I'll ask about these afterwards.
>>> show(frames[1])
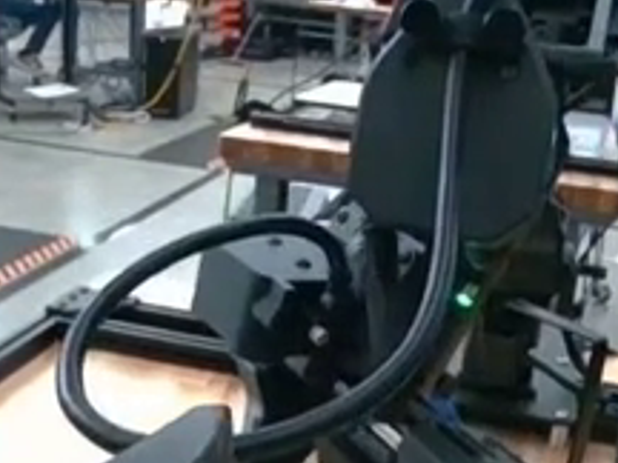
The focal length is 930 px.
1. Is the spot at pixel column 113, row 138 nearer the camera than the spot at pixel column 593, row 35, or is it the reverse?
the spot at pixel column 593, row 35
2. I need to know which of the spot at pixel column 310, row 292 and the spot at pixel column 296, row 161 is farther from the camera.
the spot at pixel column 296, row 161
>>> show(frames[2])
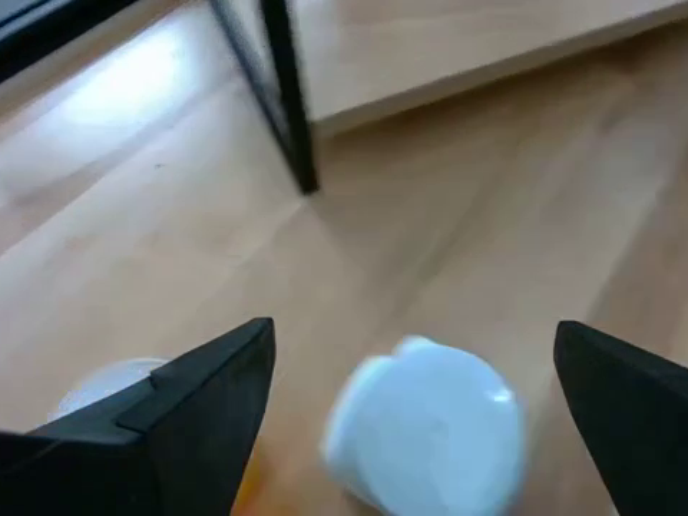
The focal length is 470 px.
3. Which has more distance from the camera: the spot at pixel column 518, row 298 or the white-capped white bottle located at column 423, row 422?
the spot at pixel column 518, row 298
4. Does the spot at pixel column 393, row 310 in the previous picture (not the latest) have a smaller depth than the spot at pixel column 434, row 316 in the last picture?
no
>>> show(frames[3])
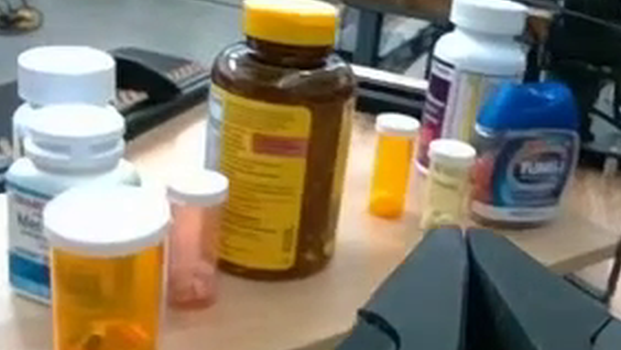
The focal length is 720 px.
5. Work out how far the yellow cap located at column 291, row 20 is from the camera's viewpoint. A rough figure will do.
13 in
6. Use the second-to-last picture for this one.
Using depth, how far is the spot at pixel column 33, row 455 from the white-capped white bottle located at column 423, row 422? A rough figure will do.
3 in
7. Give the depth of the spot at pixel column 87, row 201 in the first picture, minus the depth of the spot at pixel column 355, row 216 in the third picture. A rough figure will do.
146 in
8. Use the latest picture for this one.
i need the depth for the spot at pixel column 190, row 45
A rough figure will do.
157 in
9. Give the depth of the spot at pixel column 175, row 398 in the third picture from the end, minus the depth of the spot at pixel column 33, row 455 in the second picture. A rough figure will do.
26 in
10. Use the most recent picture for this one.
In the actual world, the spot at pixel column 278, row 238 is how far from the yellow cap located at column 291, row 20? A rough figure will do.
4 in
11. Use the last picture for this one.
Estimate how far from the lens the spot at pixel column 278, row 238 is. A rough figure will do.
14 in
